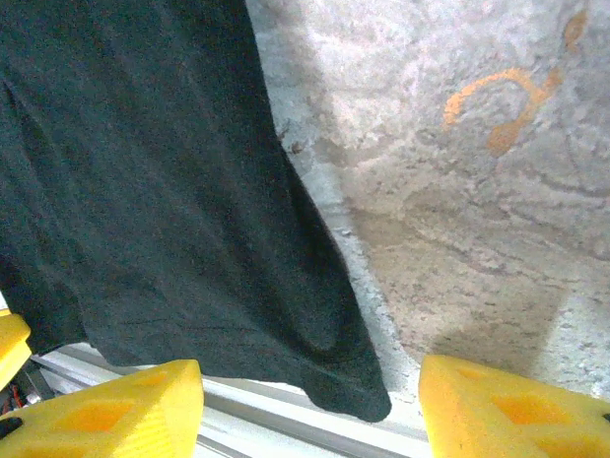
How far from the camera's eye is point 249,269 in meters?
0.103

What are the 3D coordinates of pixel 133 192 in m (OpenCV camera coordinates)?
(-0.058, -0.012, 0.130)

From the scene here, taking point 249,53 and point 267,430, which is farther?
point 267,430

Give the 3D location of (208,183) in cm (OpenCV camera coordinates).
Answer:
(-2.6, -1.2, 10.5)

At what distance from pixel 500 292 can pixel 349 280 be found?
35 mm

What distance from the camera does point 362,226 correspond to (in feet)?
0.291

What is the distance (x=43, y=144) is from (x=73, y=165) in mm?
19

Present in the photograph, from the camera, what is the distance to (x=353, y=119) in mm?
79

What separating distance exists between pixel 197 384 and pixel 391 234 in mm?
57

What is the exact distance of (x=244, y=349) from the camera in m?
0.124

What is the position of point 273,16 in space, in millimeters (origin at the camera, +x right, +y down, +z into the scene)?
(-7, -44, 79)

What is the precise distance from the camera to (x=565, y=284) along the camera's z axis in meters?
0.069

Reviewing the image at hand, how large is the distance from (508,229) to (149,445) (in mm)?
75

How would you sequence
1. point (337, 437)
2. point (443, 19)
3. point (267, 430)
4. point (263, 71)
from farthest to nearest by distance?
1. point (267, 430)
2. point (337, 437)
3. point (263, 71)
4. point (443, 19)

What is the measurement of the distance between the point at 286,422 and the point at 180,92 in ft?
0.394

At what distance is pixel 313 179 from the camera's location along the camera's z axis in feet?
0.298

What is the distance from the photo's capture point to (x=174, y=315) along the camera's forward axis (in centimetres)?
14.0

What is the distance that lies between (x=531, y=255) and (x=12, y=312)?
273mm

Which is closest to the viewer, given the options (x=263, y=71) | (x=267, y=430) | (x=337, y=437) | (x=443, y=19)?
(x=443, y=19)

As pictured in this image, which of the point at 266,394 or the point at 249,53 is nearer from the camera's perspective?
the point at 249,53

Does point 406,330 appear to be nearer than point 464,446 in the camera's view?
No

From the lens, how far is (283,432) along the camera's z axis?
0.149 metres

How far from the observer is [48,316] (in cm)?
22.4
